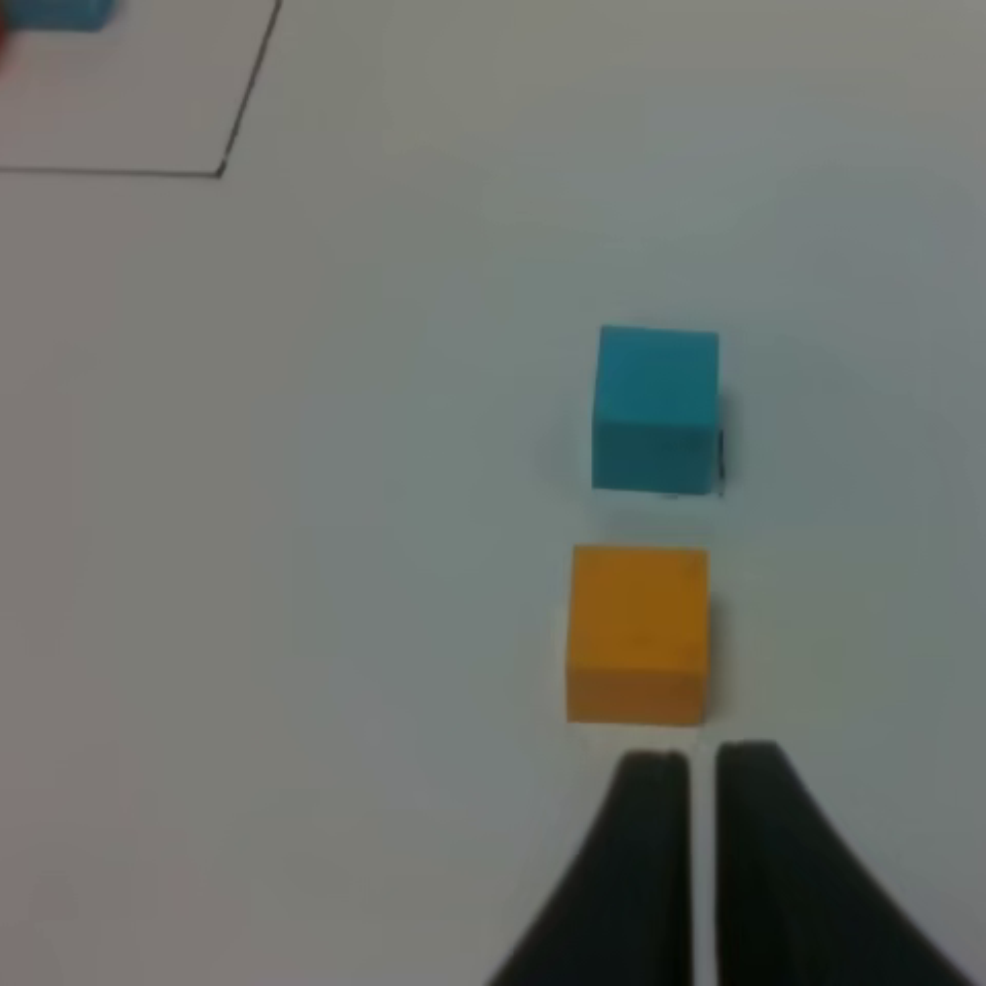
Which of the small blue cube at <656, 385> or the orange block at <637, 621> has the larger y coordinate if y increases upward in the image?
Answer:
The small blue cube.
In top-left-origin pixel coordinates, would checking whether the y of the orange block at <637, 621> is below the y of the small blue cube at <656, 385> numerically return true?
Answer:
No.
